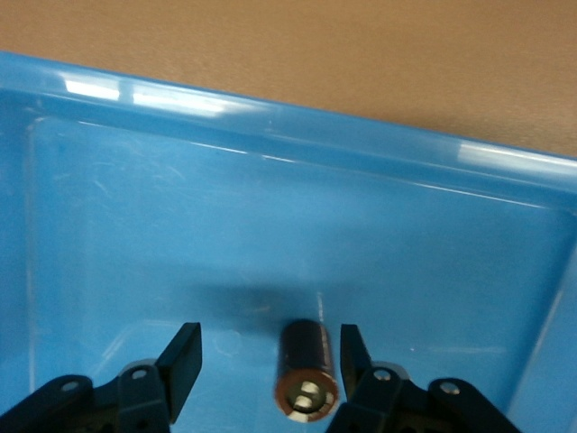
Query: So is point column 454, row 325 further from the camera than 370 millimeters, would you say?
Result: no
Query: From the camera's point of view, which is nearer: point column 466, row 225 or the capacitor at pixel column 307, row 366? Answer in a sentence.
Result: Of point column 466, row 225 and the capacitor at pixel column 307, row 366, the lower depth value goes to the capacitor at pixel column 307, row 366.
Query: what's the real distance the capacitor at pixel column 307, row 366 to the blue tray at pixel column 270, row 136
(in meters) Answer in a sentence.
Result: The distance separating the capacitor at pixel column 307, row 366 and the blue tray at pixel column 270, row 136 is roughly 0.097 meters.
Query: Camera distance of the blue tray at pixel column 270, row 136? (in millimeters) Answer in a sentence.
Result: The camera is separated from the blue tray at pixel column 270, row 136 by 141 millimeters.
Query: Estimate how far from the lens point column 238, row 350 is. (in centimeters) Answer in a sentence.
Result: Measured from the camera, point column 238, row 350 is 19.9 centimeters away.
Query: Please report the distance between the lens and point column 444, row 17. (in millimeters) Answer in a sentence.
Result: The range from the camera to point column 444, row 17 is 155 millimeters.
